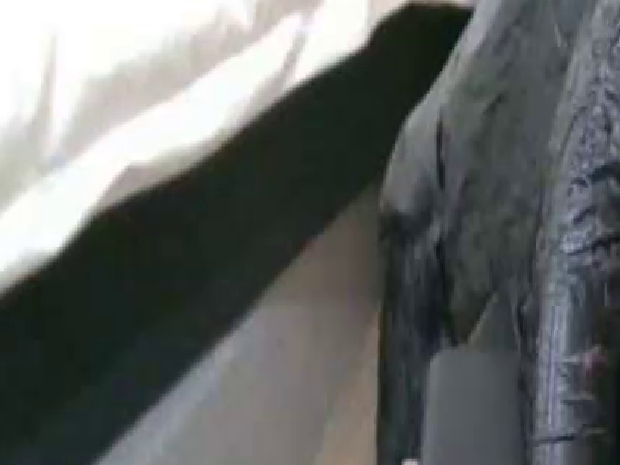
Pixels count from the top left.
Check: the point at (173,194) nearer than 200 mm to camera? (Y/N)
N

Check: the point at (426,267) nearer than 69 mm to camera? (Y/N)
N

Check: the point at (128,221) nearer than 200 mm to camera? (Y/N)
N

Check: the point at (24,192) nearer than 700 mm to camera? (Y/N)
Y

